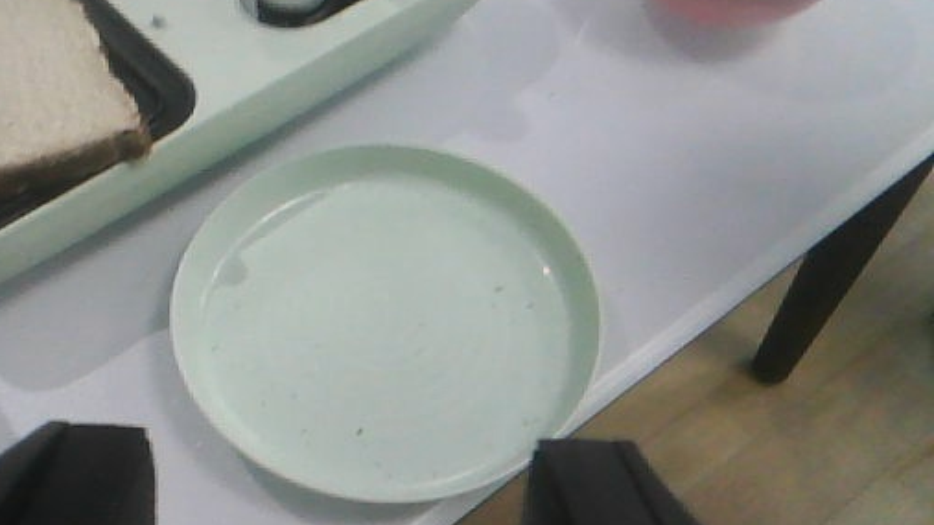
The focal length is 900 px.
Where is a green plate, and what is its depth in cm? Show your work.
Pixel: (387, 308)
Opposite edges: (172, 324), (599, 324)
Size in the image = 599 - 172 = 427 px
Actual size ~ 18.3 cm
Distance from the camera = focal length * actual size / size in the image = 900 * 18.3 / 427 = 38.6 cm
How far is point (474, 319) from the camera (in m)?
0.40
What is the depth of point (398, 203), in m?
0.44
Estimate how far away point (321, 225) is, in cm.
42.9
